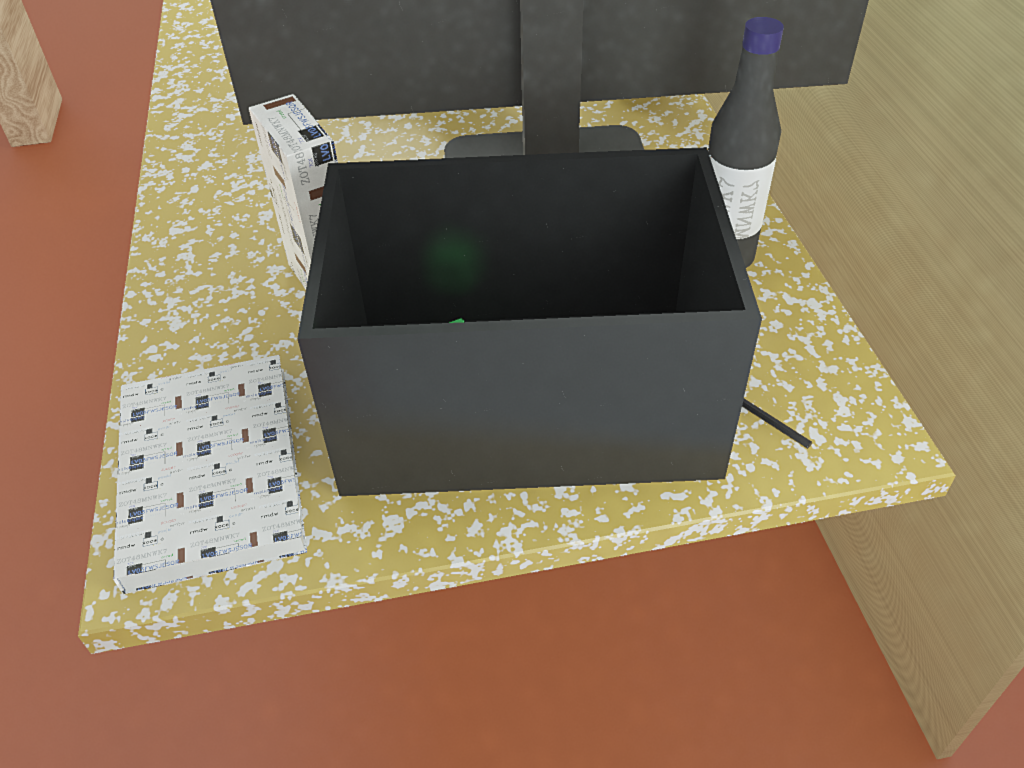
Operator: depth from camera for the book at column 205, row 475
Robot: 28.1 inches
Operator: What's the distance between the hex key at column 776, row 424 and the book at column 205, row 475?
Robot: 17.8 inches
Operator: How far off is the monitor at column 518, row 58 from whoever took this picture?
Robot: 35.4 inches
Operator: What distance separates the hex key at column 776, row 424 from the camera?
Robot: 29.8 inches
Operator: Of the bottle at column 749, row 134 and the spot at column 660, row 362, which is a longer way from the camera?
Robot: the bottle at column 749, row 134
Operator: Where along the depth axis is the spot at column 772, row 213, counting from the camera?
Robot: 37.7 inches
